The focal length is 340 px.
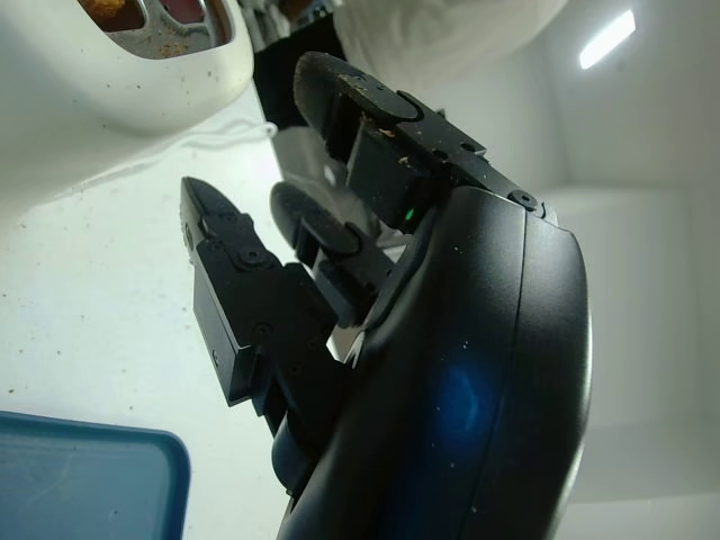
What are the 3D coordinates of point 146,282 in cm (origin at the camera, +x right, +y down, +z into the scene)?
(-15.8, 1.5, 26.5)

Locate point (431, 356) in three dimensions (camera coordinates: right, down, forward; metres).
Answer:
(0.013, 0.014, 0.051)

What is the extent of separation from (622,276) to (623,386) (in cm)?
62.5

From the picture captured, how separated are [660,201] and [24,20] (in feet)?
8.340

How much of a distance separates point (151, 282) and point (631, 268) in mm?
2367

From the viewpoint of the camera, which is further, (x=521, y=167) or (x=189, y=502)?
(x=521, y=167)

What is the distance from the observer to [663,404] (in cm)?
186.9

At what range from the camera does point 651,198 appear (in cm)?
184.6

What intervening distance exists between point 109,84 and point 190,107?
2.9cm

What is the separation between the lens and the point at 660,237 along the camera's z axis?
72.47 inches

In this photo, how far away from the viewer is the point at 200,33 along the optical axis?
12.8 cm

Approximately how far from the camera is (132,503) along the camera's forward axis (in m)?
0.209

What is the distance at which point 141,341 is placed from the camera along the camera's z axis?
9.83 inches

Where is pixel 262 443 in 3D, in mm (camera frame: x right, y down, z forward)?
(-89, 186, 350)

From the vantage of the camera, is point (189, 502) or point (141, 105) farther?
point (189, 502)

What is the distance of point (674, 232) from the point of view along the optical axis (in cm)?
182.7

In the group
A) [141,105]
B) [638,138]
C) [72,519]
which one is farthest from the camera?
[638,138]

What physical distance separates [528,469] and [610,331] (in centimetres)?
237.6

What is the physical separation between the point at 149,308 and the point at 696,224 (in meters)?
2.587

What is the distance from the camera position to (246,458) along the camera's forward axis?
324 mm

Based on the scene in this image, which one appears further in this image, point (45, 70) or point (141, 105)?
point (141, 105)

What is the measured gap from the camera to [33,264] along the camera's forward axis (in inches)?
7.63

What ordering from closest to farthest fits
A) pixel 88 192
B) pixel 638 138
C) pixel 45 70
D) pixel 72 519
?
pixel 45 70, pixel 72 519, pixel 88 192, pixel 638 138
